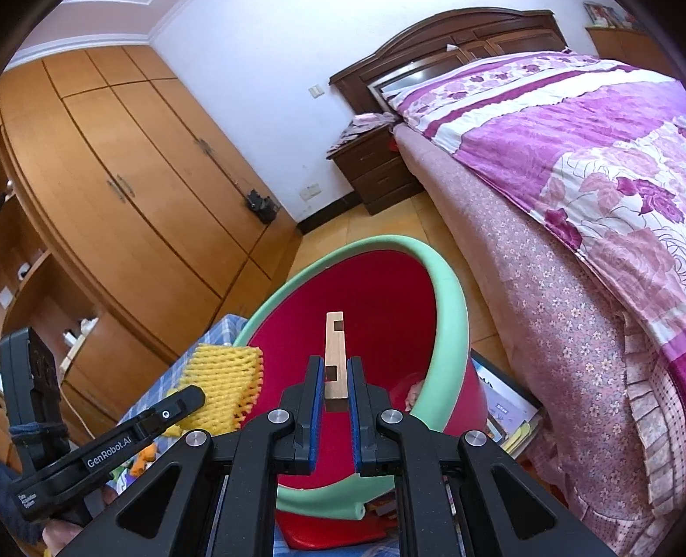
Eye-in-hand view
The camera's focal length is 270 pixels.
1. Range to the surface at (384, 236) (cm)? Just the number.
24.0
2. How far away from the viewer does the surface at (156, 151) sit (cm)? Just the number.
111.5
3. Need depth of the surface at (385, 429) from the camera. Give it in cm. Just the number.
6.9
4. Estimate the camera's range to the surface at (168, 357). Give it in cm. Just the number.
87.6
